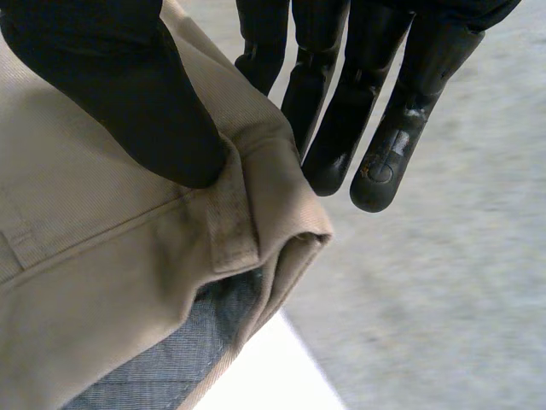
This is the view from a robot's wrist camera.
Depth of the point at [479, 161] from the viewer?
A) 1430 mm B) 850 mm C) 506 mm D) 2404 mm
C)

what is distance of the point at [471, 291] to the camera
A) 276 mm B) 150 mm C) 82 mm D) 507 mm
D)

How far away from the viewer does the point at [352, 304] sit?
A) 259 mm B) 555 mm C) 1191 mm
B)

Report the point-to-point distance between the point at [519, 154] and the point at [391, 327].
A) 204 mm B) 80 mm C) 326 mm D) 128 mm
C)

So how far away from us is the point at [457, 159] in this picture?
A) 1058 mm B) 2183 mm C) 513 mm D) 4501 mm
C)

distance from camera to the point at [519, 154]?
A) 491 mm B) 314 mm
A)

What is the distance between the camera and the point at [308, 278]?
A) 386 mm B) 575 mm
B)

